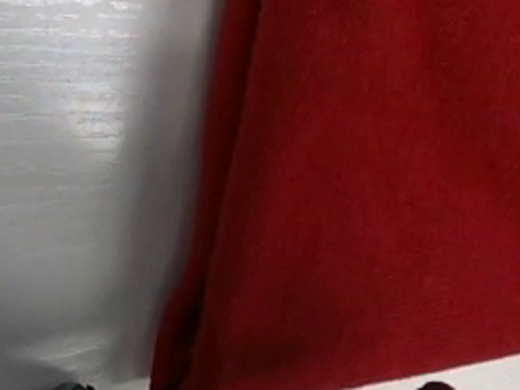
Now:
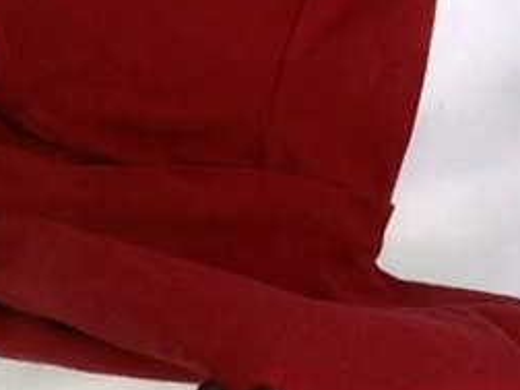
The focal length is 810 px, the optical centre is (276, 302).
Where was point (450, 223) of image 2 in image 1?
out of view
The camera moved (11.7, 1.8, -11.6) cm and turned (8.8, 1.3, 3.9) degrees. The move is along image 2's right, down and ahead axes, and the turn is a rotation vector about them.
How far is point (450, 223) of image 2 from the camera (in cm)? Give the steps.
Match in image 1: out of view, so can't triangulate
Depth ≈ 46.5 cm
